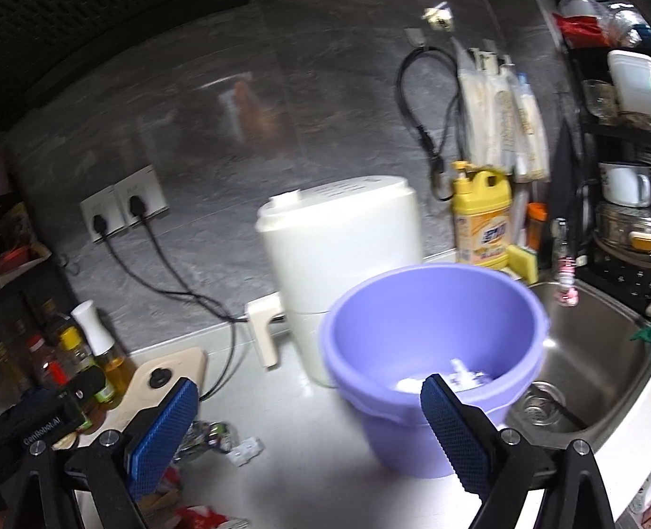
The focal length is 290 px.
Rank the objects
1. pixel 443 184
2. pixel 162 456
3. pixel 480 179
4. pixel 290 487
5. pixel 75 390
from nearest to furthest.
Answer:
pixel 162 456 → pixel 75 390 → pixel 290 487 → pixel 480 179 → pixel 443 184

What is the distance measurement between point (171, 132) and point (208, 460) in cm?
53.0

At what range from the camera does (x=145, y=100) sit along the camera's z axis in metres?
0.392

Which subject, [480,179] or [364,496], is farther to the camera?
[480,179]

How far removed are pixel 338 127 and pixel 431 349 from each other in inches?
15.97

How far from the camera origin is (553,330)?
45.7 centimetres

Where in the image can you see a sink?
[592, 364]

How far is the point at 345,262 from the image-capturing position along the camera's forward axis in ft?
1.035

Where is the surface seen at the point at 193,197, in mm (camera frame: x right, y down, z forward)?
(-232, -125, 473)

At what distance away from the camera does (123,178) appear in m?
0.424

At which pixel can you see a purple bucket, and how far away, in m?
(436, 335), 0.328 m

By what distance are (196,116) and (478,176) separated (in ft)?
1.804

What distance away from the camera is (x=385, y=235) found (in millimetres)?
319

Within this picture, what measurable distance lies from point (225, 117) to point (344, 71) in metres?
0.235

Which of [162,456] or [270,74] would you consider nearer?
[162,456]

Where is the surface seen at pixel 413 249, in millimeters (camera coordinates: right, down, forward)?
(108, -19, 345)

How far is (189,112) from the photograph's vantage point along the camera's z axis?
423 mm

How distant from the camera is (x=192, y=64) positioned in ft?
1.292

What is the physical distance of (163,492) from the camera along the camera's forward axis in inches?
8.81
